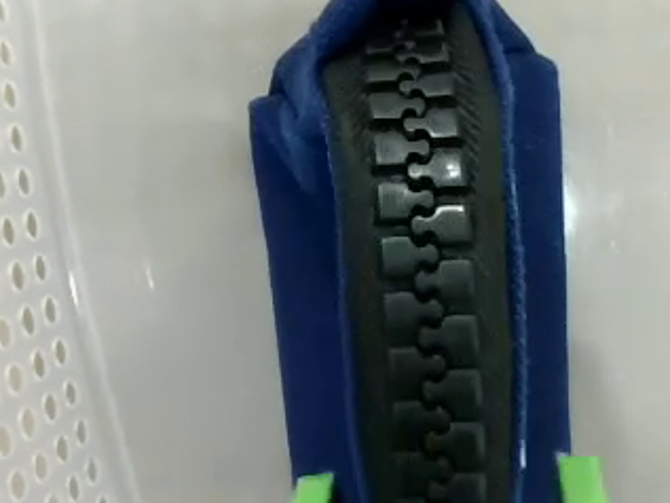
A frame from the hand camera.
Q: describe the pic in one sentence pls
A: A blue fabric item with a chunky black zipper down the middle lies on a pale, shiny surface, with a white perforated area at the left and two green gripper tips at the bottom.
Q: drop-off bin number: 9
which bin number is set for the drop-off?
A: The drop-off bin number is 9.
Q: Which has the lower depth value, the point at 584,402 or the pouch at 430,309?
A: the pouch at 430,309
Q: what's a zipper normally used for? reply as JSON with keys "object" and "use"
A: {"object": "zipper", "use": "opening and closing fabric items such as bags or clothing"}
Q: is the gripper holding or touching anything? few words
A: Tips at blue fabric, grip unclear
